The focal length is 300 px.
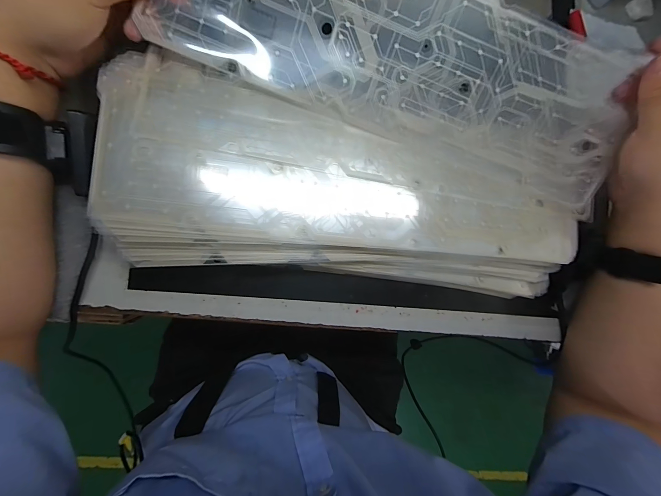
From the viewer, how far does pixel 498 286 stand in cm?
32.1

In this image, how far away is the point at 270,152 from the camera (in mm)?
256

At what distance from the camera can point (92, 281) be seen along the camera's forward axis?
11.15 inches

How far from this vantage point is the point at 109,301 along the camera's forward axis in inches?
11.16

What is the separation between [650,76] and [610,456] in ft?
1.046

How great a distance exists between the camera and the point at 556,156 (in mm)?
277

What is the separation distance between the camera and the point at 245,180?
251mm

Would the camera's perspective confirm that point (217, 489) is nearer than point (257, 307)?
Yes

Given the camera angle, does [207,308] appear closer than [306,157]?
No

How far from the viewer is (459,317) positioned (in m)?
0.335

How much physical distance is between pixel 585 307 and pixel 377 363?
1.119 feet

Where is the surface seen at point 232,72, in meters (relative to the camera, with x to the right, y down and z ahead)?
(-0.082, -0.146, 0.247)

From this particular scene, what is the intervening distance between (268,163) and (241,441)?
0.285 metres

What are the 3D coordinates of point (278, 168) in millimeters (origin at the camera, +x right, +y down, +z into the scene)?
(-44, -68, 256)

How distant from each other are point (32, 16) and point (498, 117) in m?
0.355

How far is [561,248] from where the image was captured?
0.290 metres

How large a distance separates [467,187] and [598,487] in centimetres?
27.1

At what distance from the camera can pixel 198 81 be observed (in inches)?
9.85

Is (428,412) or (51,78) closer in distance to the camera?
(51,78)

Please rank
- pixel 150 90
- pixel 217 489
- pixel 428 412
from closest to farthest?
pixel 217 489, pixel 150 90, pixel 428 412

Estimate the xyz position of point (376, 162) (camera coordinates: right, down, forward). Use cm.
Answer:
(4.2, -7.8, 26.9)

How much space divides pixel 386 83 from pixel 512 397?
53.91 inches

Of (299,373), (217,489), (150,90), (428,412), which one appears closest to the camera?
(217,489)
